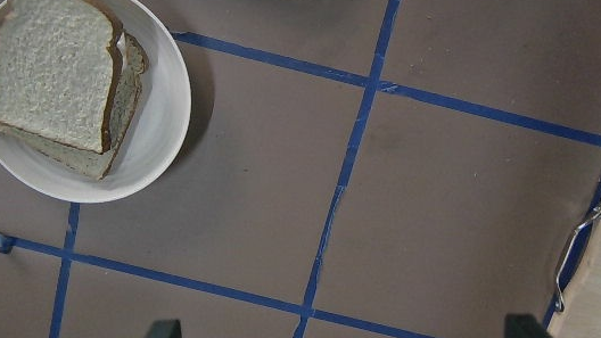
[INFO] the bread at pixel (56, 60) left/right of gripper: Left.
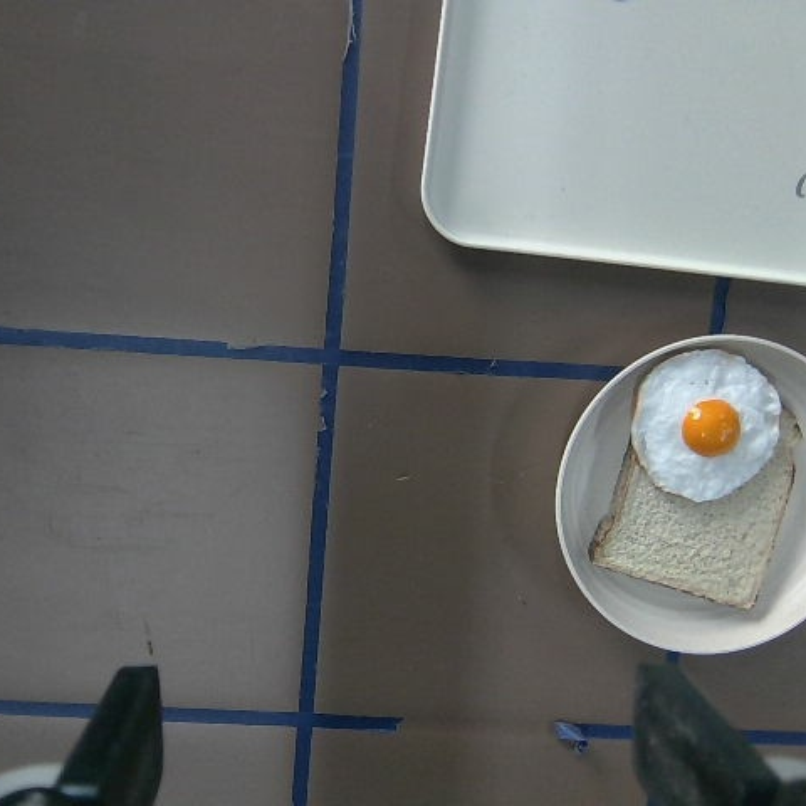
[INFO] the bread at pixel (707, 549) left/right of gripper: Right.
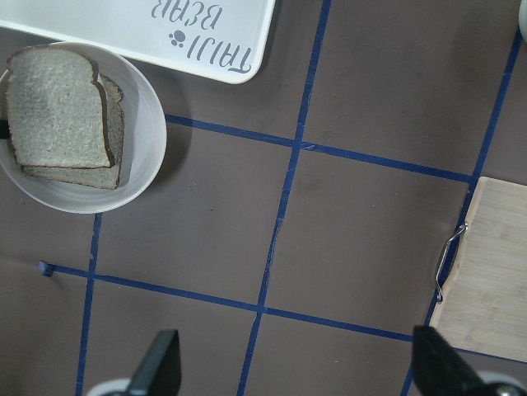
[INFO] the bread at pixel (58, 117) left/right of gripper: Left.
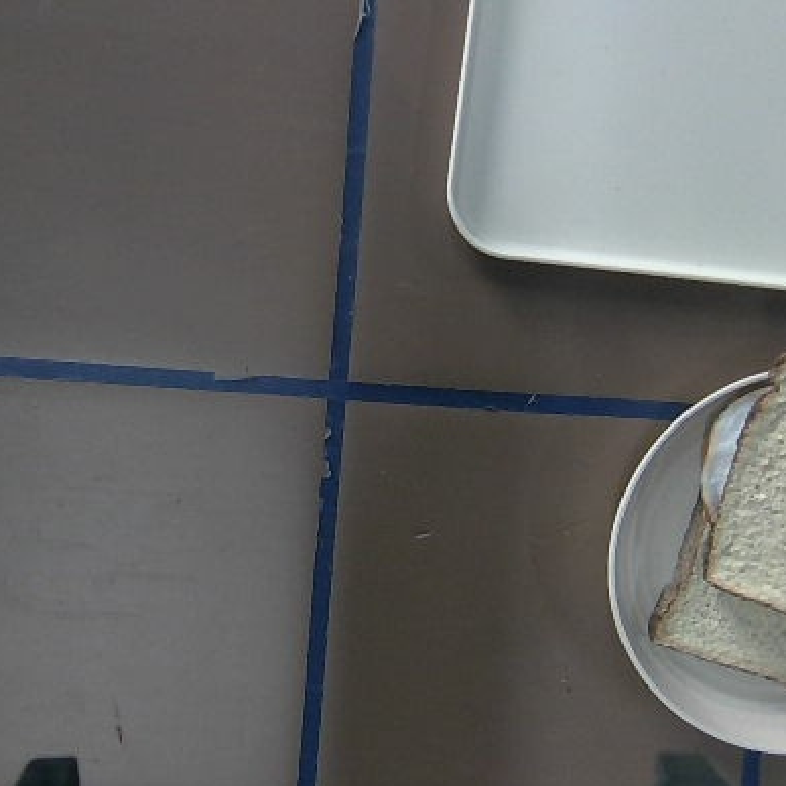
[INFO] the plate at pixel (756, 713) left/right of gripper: Right.
